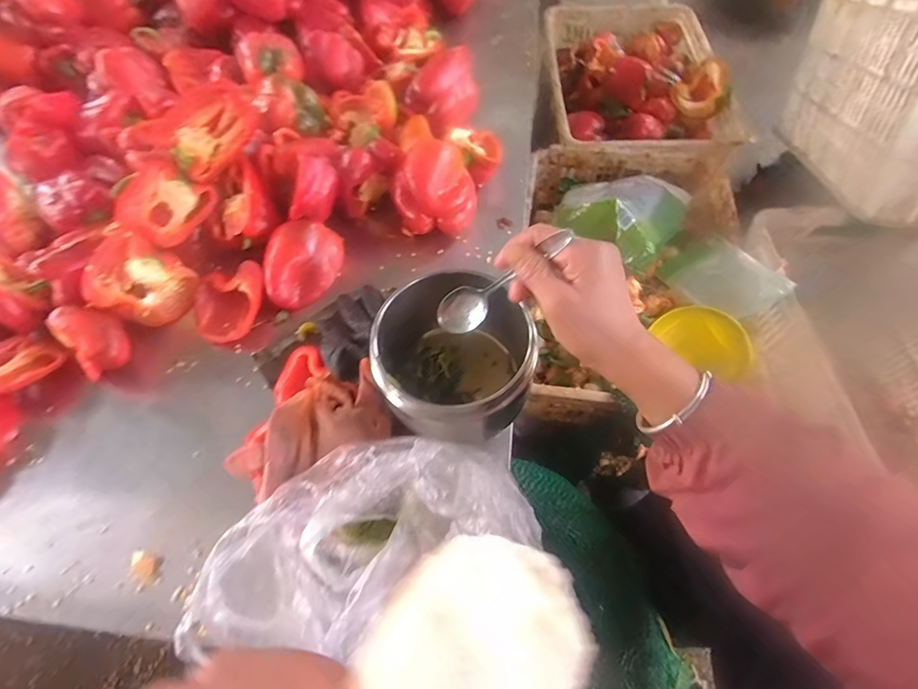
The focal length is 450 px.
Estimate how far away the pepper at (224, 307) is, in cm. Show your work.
Endpoints: (240, 263), (240, 339)
Physical span ≈ 9.5 cm
Apparent span = 339 − 263 = 76 px
Distance from the camera = focal length × physical span / apparent span = 450 × 9.5 / 76 = 56.2 cm
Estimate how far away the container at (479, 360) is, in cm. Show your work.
Endpoints: (458, 270), (458, 443)
Physical span ≈ 17.3 cm
Apparent span = 443 − 270 = 173 px
Distance from the camera = focal length × physical span / apparent span = 450 × 17.3 / 173 = 45.0 cm
